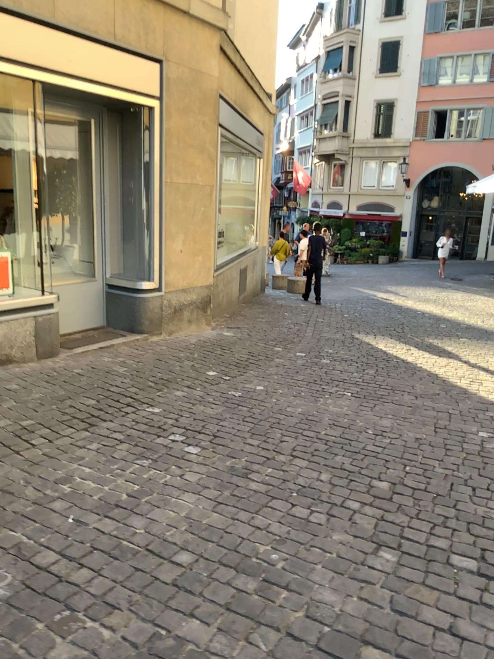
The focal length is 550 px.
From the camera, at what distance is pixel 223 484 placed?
279cm

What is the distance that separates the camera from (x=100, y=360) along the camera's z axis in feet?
15.9

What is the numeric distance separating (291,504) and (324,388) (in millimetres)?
2016

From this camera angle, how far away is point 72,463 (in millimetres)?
2904

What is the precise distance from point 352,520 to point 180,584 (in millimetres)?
906

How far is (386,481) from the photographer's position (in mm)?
2955

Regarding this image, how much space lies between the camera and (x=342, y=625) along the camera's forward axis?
1856 mm

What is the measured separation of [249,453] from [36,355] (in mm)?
2507

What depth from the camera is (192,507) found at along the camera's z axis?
254 cm

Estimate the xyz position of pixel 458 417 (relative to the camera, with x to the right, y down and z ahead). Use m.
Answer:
(1.59, 0.71, 4.09)

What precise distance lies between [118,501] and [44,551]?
1.46 ft

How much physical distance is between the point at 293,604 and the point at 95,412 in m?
2.12

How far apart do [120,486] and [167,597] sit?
2.77ft

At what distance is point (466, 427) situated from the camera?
3.89 meters

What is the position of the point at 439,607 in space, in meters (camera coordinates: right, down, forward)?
(0.70, 1.03, 1.97)

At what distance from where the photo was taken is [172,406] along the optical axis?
12.7 feet

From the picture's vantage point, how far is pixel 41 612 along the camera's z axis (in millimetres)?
1813

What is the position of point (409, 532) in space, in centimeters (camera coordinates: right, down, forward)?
(73, 94, 245)
